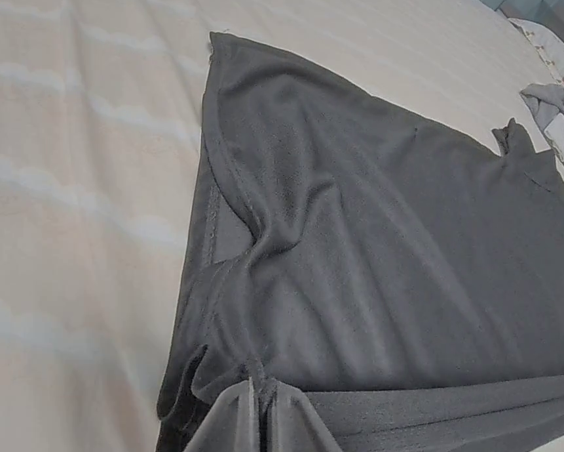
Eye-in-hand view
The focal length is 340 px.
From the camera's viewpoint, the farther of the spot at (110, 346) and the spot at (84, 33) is the spot at (84, 33).
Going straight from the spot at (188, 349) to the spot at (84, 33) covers 10 inches.
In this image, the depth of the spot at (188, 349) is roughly 6 inches.
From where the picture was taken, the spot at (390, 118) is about 13 inches away.
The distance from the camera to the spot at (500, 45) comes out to 32 inches.
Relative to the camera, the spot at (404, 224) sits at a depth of 10 inches.
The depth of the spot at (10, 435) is 4 inches.
